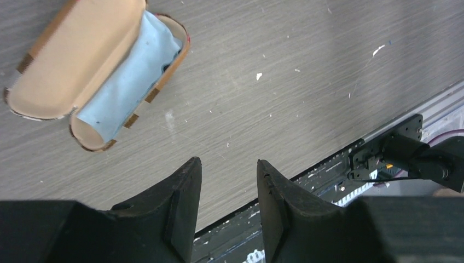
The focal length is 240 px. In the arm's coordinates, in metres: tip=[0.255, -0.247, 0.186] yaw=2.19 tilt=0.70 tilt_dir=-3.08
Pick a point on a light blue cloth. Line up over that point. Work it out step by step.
Light blue cloth: pixel (115, 101)
Where the gripper would land: (175, 111)
Gap right in the image ≈ -0.067 m
Gap up in the image ≈ 0.020 m
Image right, in the arm's axes = (cos(yaw), sin(yaw)) = (cos(2.19), sin(2.19)) = (-0.580, 0.814)
Image up, in the arm's axes = (-sin(yaw), cos(yaw)) = (-0.814, -0.580)
Move = gap right × image right + gap up × image up = -0.067 × (-0.580, 0.814) + 0.020 × (-0.814, -0.580) = (0.023, -0.066) m
Target = tip + move = (0.255, -0.247) + (0.023, -0.066) = (0.278, -0.313) m
Length of the move = √(0.023² + (-0.066)²) = 0.070 m
Lined up before moving (within 0.02 m)? 0.070 ≥ 0.02, so no
